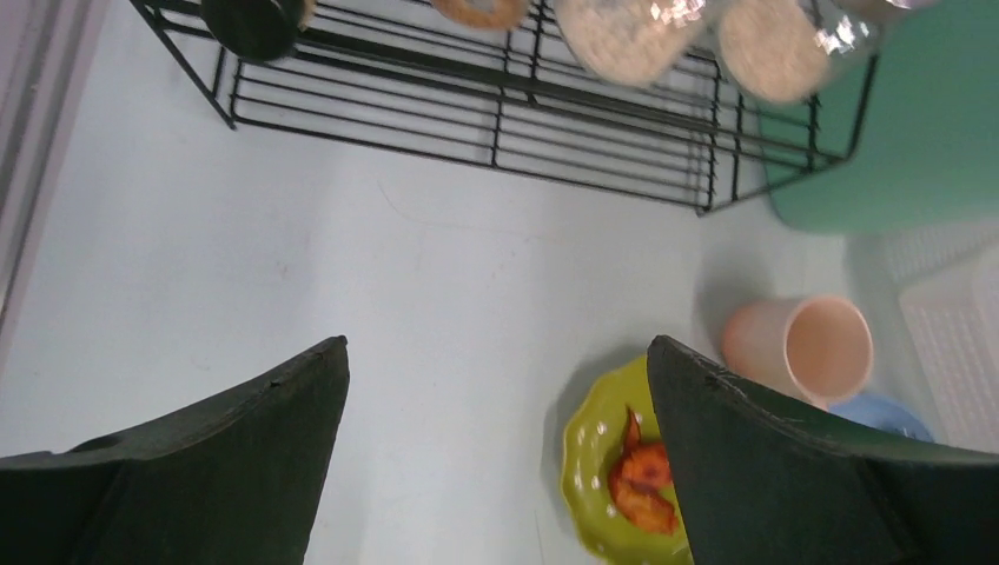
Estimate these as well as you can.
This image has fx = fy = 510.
### Operator check: the jar at (629, 35) left or right of TCP?
Right.

### Operator check: the green plate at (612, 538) left or right of TCP?
Right.

### What is the remaining forward travel for the fingers to reach the green plate?
0.031 m.

